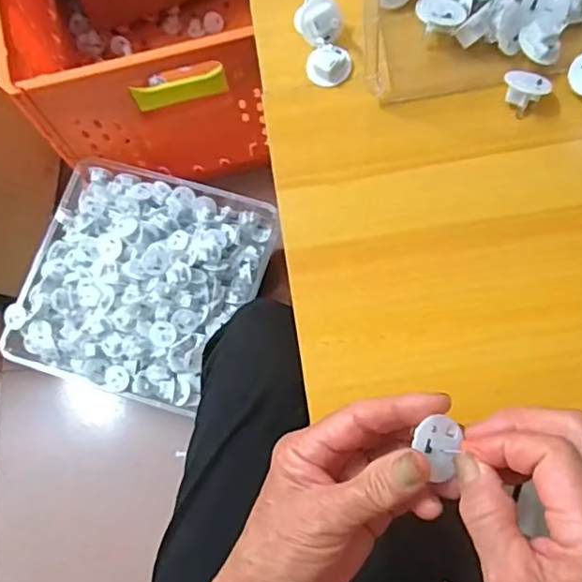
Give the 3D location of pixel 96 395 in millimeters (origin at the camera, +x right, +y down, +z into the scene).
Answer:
(-310, 169, 919)

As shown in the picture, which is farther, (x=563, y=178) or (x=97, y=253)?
(x=97, y=253)

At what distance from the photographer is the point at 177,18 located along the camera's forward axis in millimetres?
1103

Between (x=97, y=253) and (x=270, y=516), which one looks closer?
(x=270, y=516)

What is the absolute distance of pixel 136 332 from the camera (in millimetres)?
740

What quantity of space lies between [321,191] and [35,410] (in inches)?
27.60

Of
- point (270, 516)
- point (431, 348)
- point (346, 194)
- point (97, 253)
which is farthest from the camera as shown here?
point (97, 253)

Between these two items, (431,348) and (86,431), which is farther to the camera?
(86,431)

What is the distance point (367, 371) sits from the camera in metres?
0.370

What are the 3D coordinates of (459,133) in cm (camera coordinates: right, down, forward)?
(12.3, -11.4, 42.0)

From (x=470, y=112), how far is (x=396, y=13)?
98mm

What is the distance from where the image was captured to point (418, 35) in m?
0.442

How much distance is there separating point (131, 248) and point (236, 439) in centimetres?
44.1

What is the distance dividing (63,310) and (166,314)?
145 mm

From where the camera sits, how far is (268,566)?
0.271 metres

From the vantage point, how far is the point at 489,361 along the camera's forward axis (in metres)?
0.370

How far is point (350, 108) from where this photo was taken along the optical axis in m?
0.433

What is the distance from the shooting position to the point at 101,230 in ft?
2.648

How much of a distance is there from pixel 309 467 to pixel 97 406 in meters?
0.710

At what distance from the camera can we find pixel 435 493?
27.9cm

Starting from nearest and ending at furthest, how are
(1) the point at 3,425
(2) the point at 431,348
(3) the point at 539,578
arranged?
(3) the point at 539,578, (2) the point at 431,348, (1) the point at 3,425

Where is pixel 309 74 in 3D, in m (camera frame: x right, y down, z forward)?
(0.015, -0.160, 0.440)

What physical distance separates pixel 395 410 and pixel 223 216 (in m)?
0.580
